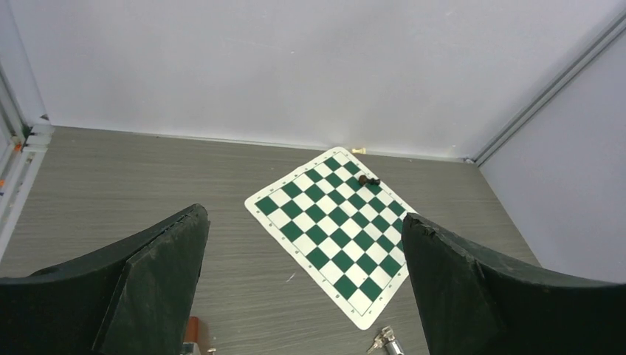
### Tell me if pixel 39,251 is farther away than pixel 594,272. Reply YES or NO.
NO

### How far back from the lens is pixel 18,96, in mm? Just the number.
566

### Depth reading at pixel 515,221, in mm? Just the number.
910

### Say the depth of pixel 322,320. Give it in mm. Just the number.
546

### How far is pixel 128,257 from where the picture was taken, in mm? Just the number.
86

